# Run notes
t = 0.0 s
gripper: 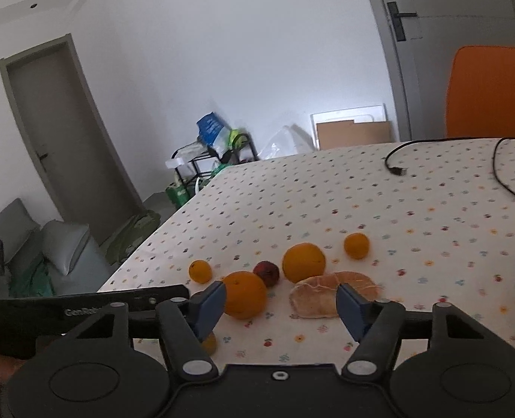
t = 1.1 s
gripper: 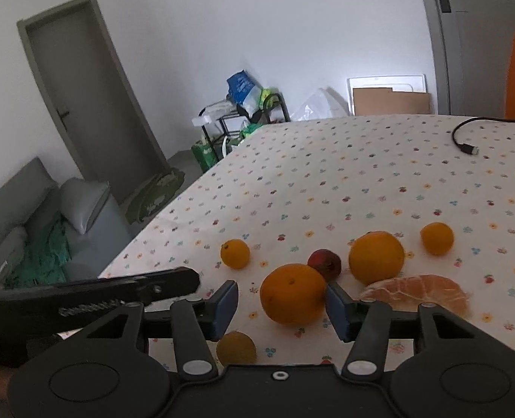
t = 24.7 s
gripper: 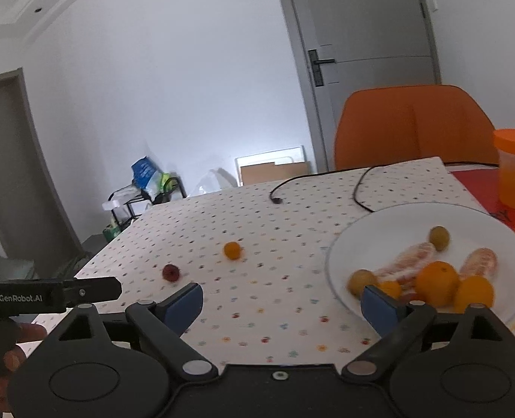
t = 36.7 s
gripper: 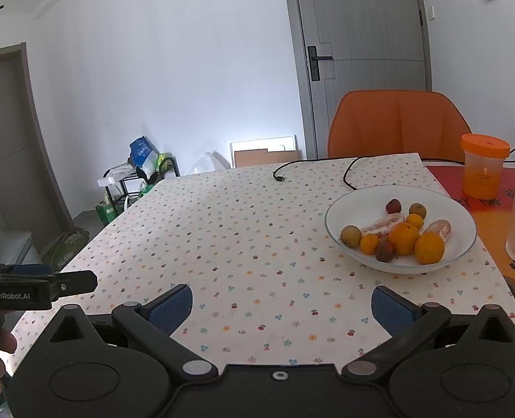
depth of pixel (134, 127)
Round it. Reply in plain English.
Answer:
Somewhere near 7 feet.
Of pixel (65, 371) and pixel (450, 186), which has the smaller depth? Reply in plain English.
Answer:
pixel (65, 371)
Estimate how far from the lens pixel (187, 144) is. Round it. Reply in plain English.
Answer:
About 7 feet from the camera.
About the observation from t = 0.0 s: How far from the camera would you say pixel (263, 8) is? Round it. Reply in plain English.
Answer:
Approximately 5 feet.
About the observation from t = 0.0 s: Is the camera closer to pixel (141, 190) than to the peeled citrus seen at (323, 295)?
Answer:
No.
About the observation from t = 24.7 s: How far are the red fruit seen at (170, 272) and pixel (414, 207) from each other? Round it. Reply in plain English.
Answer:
Best guess: 1 foot.
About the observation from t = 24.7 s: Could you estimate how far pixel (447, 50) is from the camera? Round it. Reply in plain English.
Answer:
Approximately 4 feet.
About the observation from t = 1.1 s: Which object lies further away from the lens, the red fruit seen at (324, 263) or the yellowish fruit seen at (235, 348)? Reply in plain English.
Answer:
Looks like the red fruit.
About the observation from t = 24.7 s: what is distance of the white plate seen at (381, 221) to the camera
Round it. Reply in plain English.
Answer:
Approximately 1 foot.
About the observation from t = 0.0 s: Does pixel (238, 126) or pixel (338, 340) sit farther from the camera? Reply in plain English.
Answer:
The more distant is pixel (238, 126).
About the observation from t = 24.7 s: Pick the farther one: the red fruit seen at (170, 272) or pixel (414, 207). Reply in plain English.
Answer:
The red fruit seen at (170, 272).
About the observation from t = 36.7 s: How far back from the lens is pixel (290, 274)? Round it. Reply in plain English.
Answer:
About 1 foot from the camera.
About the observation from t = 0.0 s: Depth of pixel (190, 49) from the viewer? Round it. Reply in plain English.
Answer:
6 feet or so.
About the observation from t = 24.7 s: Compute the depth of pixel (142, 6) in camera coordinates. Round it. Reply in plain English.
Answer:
Pixel (142, 6) sits about 5 feet away.
